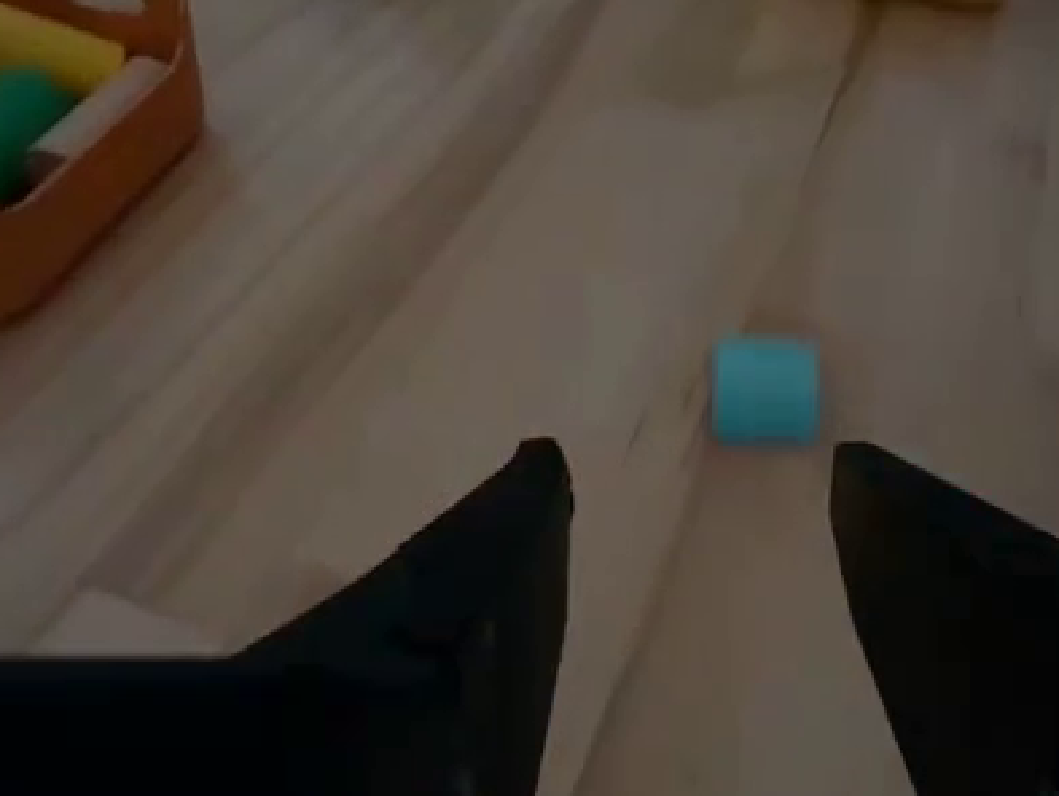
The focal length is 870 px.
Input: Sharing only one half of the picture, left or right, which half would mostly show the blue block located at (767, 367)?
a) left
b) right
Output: b)
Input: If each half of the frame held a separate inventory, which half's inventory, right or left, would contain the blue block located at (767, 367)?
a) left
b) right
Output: b)
